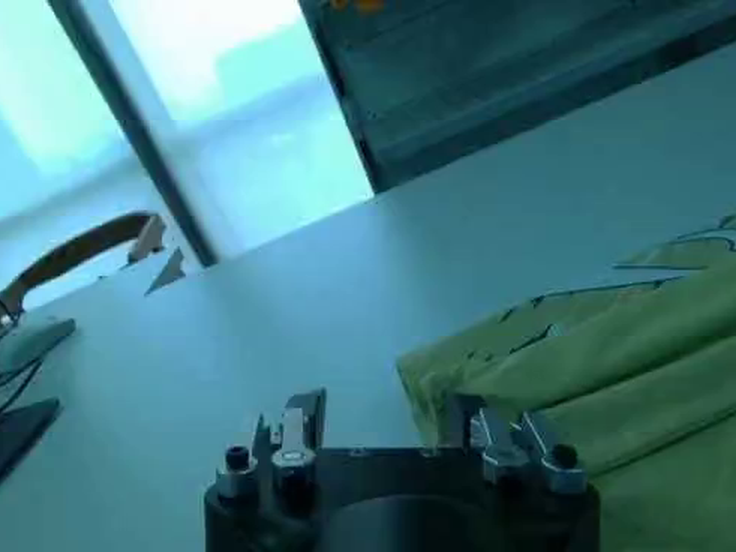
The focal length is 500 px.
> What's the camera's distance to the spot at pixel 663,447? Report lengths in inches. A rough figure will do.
9
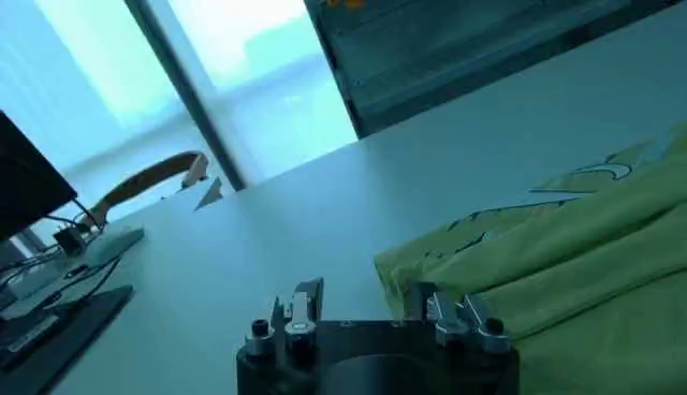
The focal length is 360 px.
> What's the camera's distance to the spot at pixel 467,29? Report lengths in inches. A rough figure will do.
46
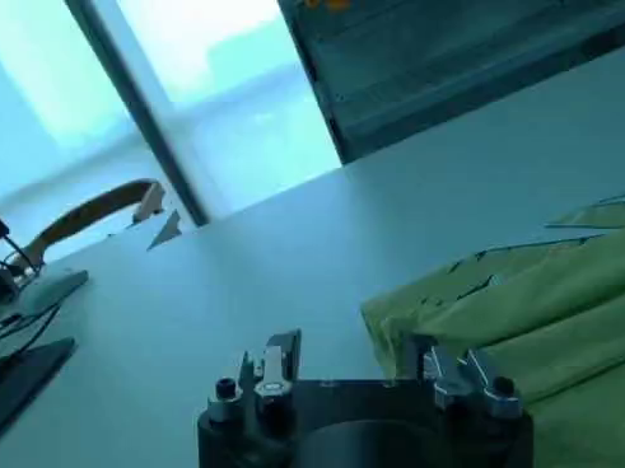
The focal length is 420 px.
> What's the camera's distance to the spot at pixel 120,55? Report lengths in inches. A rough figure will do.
58
